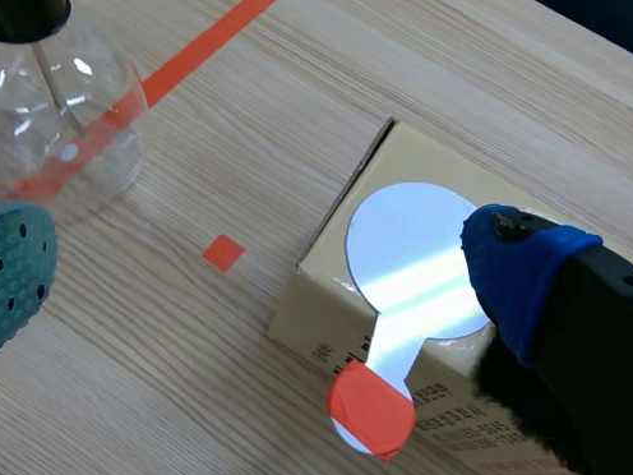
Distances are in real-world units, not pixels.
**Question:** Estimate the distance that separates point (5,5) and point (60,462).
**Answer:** Estimated: 8.1 in.

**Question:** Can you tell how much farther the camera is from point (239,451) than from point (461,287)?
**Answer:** That's about 2.2 in.

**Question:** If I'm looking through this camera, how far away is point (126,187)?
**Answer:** I'd estimate 12.1 in.

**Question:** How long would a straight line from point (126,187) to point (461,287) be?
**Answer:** I'd say 8.3 in.

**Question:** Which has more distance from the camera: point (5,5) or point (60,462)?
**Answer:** I think point (60,462).

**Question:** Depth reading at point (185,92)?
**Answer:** Its depth is about 13.7 in.

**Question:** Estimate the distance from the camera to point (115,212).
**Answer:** Maybe 11.8 in.

